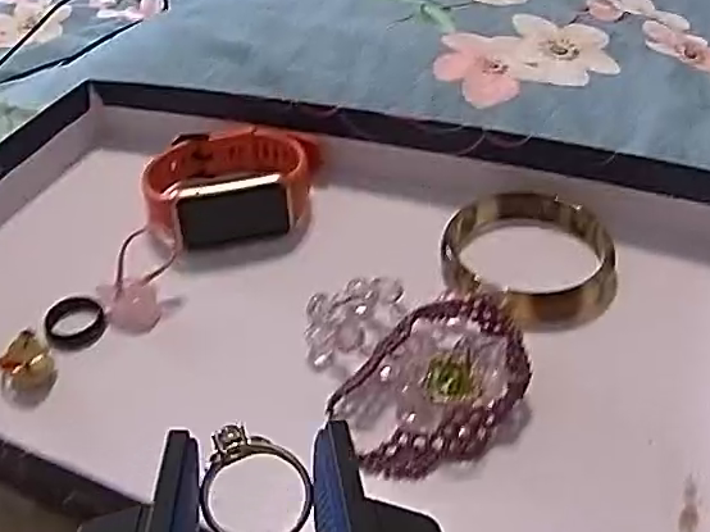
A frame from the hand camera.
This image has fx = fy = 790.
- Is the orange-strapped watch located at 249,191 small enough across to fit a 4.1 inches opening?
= Yes
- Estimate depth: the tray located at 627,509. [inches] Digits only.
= 7.4
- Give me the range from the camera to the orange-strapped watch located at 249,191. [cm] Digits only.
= 28.5
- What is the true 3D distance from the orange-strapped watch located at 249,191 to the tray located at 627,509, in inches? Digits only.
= 6.6
